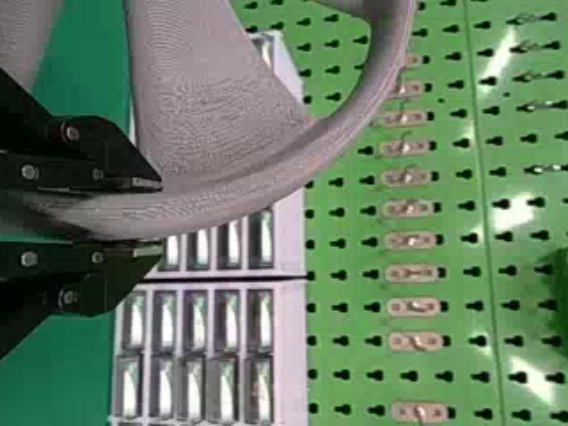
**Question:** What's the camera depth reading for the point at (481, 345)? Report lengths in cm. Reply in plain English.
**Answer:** That's 53.4cm.

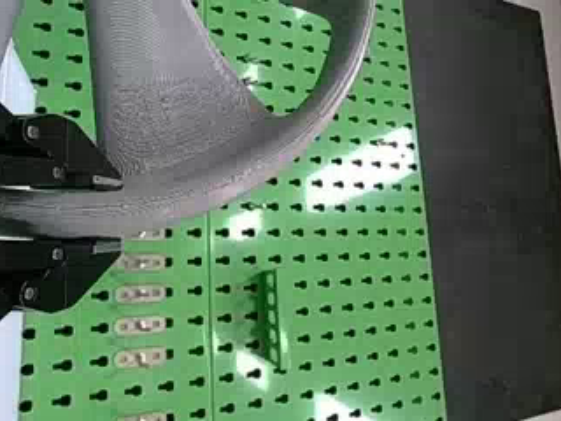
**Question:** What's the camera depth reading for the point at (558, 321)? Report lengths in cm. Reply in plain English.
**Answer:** That's 106.9cm.

